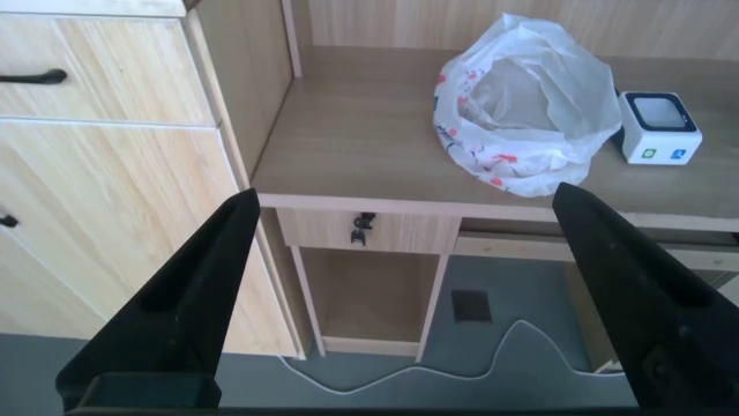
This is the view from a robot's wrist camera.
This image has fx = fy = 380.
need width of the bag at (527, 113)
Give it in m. It's about 0.266 m across.
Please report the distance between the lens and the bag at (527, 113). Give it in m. Looks like 0.668 m.
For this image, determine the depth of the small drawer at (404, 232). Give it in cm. I'd estimate 61.5 cm.
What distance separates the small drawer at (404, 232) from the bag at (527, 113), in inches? Around 12.2 in.
